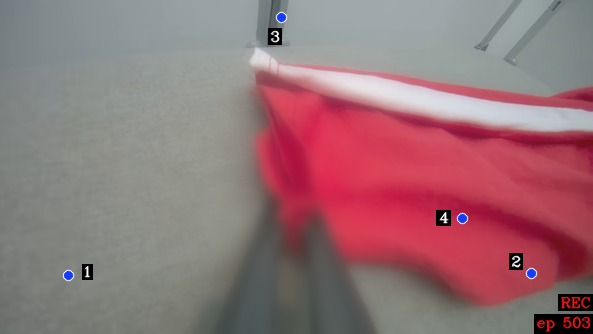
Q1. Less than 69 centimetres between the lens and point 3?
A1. Yes

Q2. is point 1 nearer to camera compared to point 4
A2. Yes

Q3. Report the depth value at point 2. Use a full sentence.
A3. The z-distance from the camera to point 2 is 10.1 centimetres.

